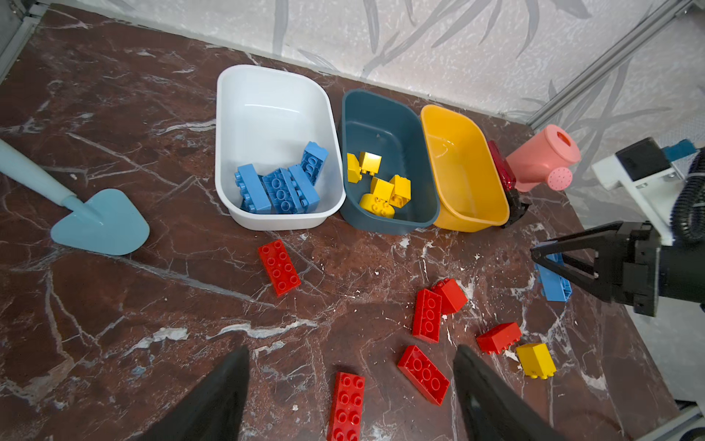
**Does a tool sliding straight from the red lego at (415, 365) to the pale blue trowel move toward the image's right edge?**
no

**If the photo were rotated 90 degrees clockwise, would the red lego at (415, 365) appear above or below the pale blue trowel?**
below

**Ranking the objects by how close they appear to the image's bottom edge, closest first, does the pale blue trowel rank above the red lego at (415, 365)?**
no

